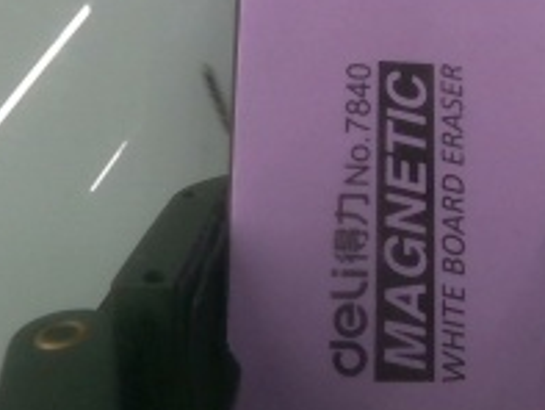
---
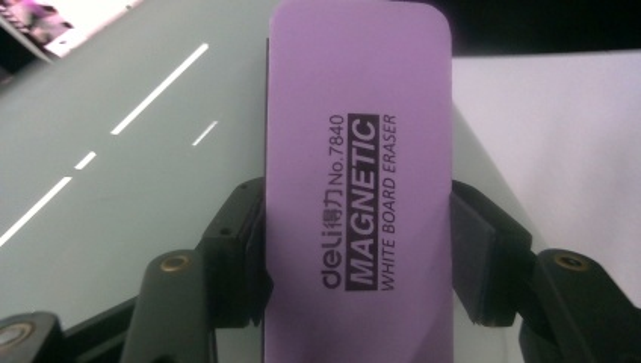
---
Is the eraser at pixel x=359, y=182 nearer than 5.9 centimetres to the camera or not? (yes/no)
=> No
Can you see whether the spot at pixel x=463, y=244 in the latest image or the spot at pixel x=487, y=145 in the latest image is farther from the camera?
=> The spot at pixel x=487, y=145 in the latest image
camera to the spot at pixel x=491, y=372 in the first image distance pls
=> 7.8 centimetres
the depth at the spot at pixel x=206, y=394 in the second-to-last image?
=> 7.4 centimetres
